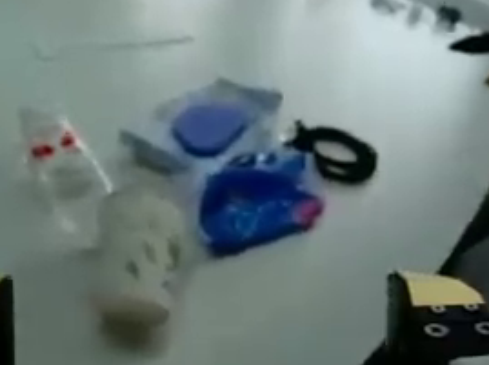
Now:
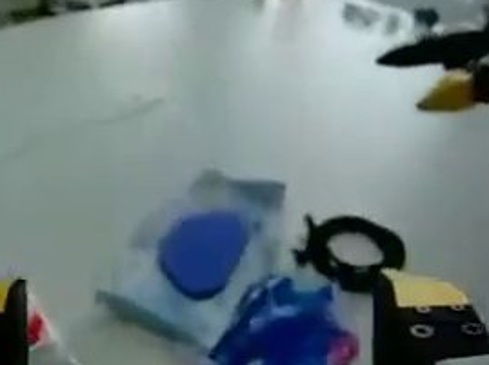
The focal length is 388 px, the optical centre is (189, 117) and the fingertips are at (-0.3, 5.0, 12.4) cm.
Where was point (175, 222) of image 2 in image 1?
[189, 107]
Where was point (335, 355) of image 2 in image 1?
[303, 210]
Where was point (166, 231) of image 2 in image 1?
[181, 112]
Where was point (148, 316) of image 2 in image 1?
[158, 156]
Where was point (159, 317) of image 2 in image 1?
[167, 154]
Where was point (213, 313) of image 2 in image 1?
[208, 164]
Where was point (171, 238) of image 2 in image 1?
[184, 115]
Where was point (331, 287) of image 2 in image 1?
[306, 162]
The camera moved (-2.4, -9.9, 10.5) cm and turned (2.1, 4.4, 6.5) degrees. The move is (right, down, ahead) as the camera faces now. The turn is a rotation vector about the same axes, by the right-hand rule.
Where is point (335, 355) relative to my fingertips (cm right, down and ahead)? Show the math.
In image 1: (303, 210)
Lens distortion: too large to triangulate
Depth ~ 25.2 cm
Right of the camera ~ 11.7 cm
Down from the camera ~ 19.0 cm
From the fingertips = (right, down, depth) - fingertips = (11.7, 19.0, 25.2) - (-0.3, 5.0, 12.4) = (12.0, 14.0, 12.8) cm
Is that point where the fingertips would close? no
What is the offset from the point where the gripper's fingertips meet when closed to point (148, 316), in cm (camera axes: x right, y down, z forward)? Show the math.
In image 1: (158, 156)
Lens distortion: too large to triangulate
Depth ~ 27.0 cm
Right of the camera ~ -3.2 cm
Down from the camera ~ 15.4 cm
From the fingertips = (right, down, depth) - fingertips = (-3.2, 15.4, 27.0) - (-0.3, 5.0, 12.4) = (-2.9, 10.4, 14.6) cm
Is that point where the fingertips would close? no
